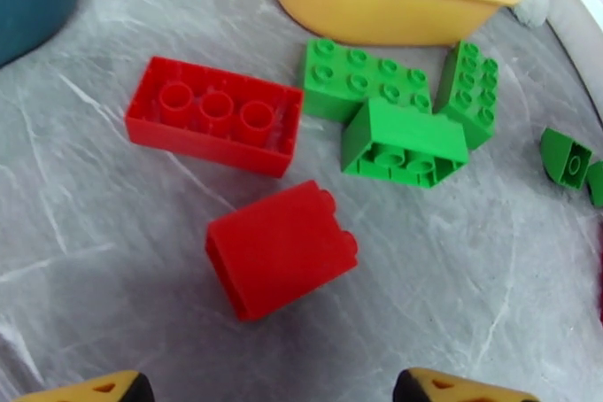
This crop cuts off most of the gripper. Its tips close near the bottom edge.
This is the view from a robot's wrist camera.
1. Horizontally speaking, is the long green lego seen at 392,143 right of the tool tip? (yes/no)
Yes.
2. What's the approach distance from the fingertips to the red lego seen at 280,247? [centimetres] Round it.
4 centimeters.
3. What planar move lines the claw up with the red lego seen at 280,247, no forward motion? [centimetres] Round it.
Left 0 centimeters, then up 2 centimeters.
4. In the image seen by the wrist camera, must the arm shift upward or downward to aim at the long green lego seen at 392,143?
Up.
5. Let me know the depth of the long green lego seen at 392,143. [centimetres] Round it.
13 centimeters.
